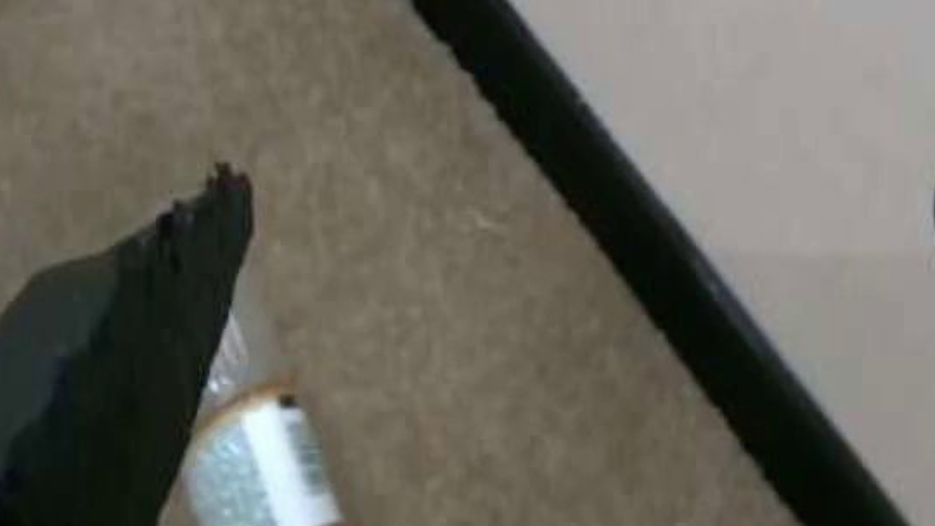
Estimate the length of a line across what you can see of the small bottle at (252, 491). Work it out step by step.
True size ~ 5.1 cm
Opposite edges: (195, 511), (323, 469)
Size in the image = sqrt((323 - 195)**2 + (511 - 469)**2) = 135 px
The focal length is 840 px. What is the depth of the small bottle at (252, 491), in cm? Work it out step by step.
Distance = focal length * true size / size in the image = 840 * 5.1 / 135 = 31.7 cm
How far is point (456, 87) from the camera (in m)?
0.500
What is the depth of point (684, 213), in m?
0.458
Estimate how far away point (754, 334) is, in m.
0.454
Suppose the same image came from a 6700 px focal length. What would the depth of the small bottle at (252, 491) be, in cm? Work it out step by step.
Distance = focal length * true size / size in the image = 6700 * 5.1 / 135 = 253.1 cm
